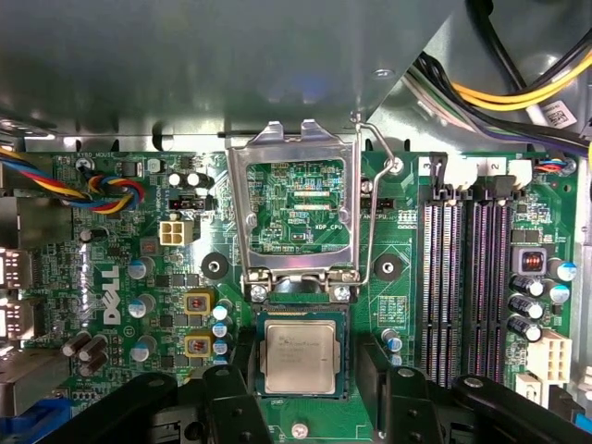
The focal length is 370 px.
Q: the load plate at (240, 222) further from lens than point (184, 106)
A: yes
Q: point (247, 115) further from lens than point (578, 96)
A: no
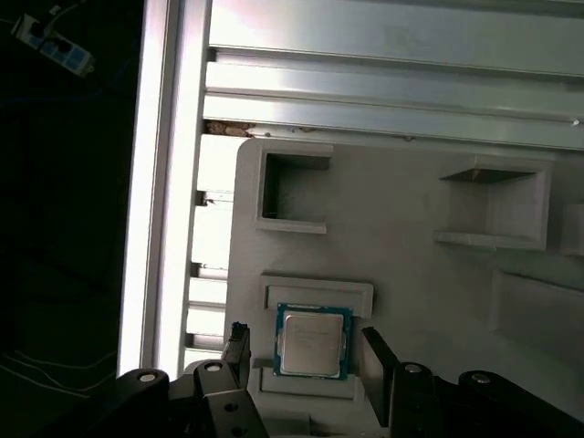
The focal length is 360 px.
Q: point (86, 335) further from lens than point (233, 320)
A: yes
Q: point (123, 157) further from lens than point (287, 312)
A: yes
